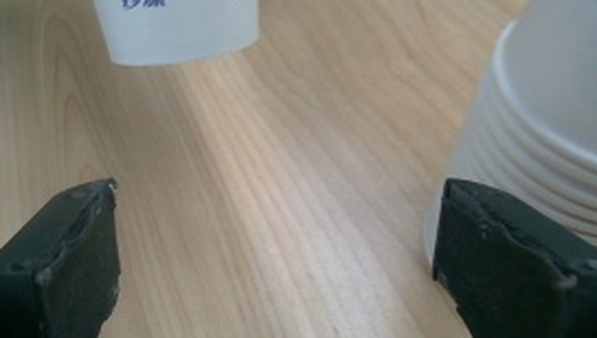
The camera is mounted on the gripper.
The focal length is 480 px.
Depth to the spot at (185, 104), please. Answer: Roughly 10.5 inches.
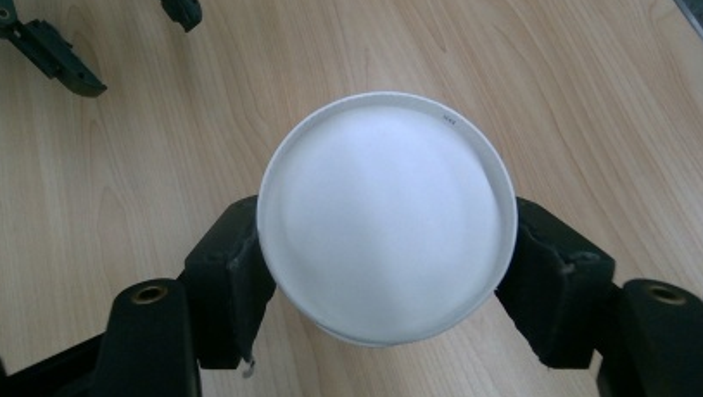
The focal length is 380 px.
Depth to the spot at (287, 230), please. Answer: Roughly 3.2 inches.
